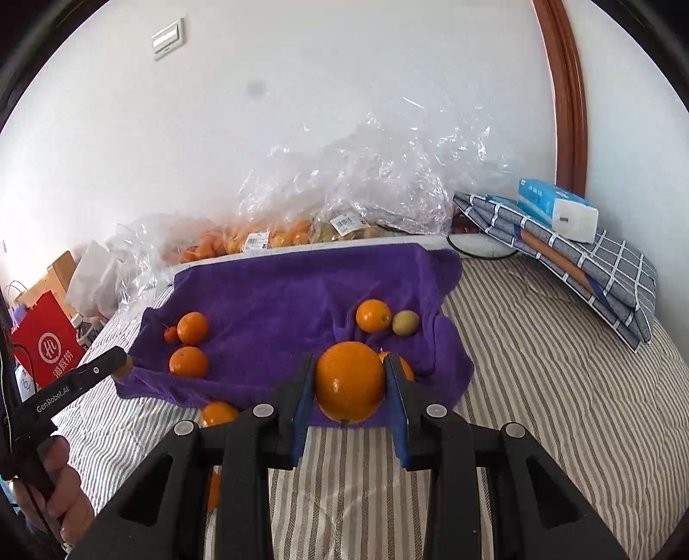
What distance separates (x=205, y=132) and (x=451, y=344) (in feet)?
1.80

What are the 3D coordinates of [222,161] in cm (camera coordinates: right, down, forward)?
(-24.8, -25.7, 43.0)

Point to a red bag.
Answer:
(44, 344)

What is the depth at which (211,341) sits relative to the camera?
0.879ft

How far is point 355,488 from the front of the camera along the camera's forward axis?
0.14 m

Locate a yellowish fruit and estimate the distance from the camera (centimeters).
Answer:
[405, 322], 22.7 centimeters

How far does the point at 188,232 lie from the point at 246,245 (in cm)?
12.8

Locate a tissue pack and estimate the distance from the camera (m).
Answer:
[555,206], 0.264 m

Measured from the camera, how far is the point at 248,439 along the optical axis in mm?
63

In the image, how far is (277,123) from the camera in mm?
397

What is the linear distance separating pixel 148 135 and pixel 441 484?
0.70m

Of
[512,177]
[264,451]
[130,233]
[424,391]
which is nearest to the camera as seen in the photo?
[264,451]

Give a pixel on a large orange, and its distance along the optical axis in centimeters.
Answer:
[350,381], 10.1 centimeters

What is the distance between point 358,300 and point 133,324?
378mm

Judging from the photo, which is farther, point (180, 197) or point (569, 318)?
point (180, 197)

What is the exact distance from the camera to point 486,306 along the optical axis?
0.26m

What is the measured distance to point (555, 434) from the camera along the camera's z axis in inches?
5.16

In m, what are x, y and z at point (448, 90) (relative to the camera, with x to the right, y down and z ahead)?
(0.178, -0.365, 0.350)

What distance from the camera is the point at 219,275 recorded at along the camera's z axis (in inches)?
13.76

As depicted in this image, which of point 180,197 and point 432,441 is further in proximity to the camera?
point 180,197

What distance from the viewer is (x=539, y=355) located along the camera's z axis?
19.4cm
